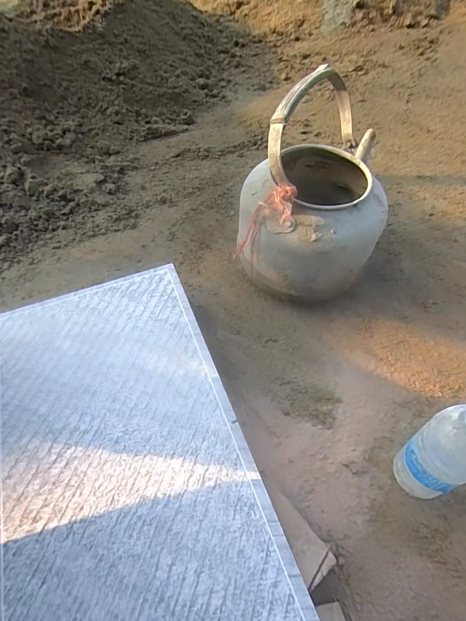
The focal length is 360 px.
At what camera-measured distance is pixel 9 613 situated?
14.05 inches

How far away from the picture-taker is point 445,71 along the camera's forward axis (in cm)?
107.4

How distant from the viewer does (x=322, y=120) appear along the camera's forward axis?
0.957 m

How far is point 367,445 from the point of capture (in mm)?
508

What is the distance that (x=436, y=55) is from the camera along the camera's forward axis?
113.6 centimetres

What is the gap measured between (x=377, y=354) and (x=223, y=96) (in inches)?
33.30

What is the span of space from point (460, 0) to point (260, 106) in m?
0.979

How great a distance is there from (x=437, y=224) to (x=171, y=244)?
544 millimetres

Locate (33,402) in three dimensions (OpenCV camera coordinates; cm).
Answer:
(-26.8, 12.3, 48.6)

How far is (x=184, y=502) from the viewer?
41.1cm

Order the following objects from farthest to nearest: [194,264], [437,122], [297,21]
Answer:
[297,21], [437,122], [194,264]

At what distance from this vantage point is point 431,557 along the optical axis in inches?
16.98

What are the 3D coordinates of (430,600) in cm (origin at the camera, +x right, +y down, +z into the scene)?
(22.3, 32.7, 40.8)

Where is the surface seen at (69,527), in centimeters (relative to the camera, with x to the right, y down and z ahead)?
(-18.0, 24.0, 39.9)

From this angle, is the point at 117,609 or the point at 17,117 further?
the point at 17,117

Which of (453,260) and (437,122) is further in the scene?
(437,122)

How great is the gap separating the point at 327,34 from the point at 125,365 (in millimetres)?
1323

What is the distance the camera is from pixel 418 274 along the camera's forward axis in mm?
672

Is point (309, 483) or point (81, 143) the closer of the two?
point (309, 483)

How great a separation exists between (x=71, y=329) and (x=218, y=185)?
1.550 ft

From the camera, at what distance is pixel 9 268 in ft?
2.324

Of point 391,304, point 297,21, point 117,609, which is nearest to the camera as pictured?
point 117,609

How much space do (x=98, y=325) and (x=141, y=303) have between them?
7.3cm
